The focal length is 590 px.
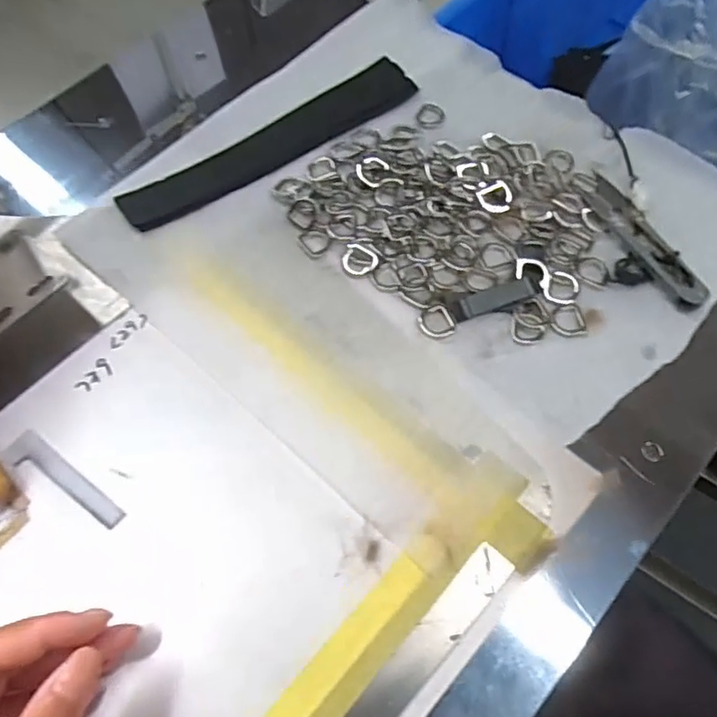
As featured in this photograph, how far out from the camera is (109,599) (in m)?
0.266

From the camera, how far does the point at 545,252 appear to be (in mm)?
335

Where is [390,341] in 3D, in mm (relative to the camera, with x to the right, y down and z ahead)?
(17, -9, 317)

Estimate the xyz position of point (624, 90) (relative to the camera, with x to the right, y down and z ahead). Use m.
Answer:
(0.233, -0.235, 0.521)

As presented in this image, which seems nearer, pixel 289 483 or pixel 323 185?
pixel 289 483

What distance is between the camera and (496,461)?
0.286 m

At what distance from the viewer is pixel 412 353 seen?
0.313 metres

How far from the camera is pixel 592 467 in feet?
0.933

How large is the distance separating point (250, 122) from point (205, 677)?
31.3cm

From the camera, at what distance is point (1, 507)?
28.3 centimetres

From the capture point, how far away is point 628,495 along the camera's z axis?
10.87 inches

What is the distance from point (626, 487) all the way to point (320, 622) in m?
0.154

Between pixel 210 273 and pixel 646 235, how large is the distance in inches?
9.76

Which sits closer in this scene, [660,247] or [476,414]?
[476,414]

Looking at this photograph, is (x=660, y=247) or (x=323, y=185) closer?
(x=660, y=247)

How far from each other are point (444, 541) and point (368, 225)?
183mm

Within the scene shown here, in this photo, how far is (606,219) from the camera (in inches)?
13.46

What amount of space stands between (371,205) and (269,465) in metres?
0.165

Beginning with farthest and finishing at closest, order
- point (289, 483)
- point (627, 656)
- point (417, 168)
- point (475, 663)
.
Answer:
1. point (627, 656)
2. point (417, 168)
3. point (289, 483)
4. point (475, 663)

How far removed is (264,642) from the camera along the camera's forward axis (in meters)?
0.256

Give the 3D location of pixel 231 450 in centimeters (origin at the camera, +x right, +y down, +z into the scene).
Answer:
(-6.3, 4.5, 29.4)

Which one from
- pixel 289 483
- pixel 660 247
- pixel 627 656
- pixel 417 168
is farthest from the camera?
pixel 627 656

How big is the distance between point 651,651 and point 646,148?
34.2 centimetres
